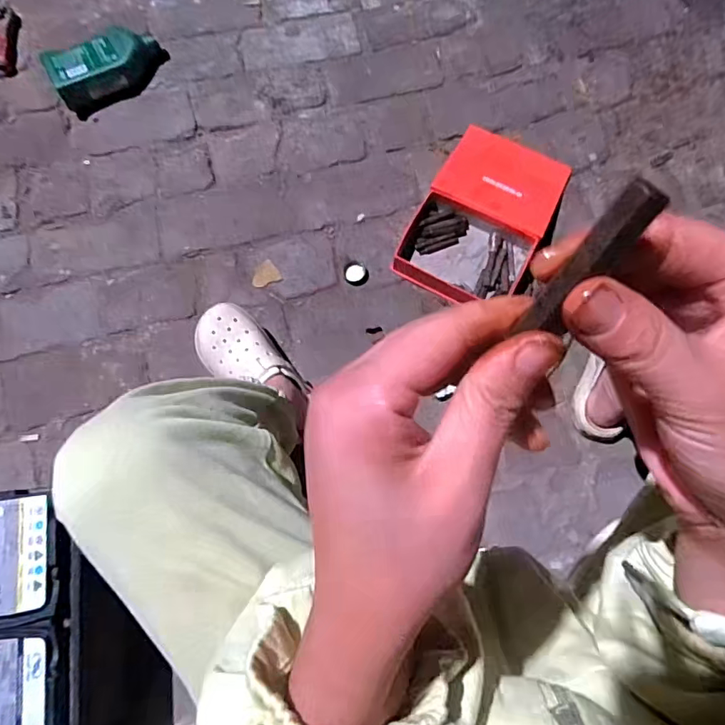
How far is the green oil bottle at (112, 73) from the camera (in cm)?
100.1
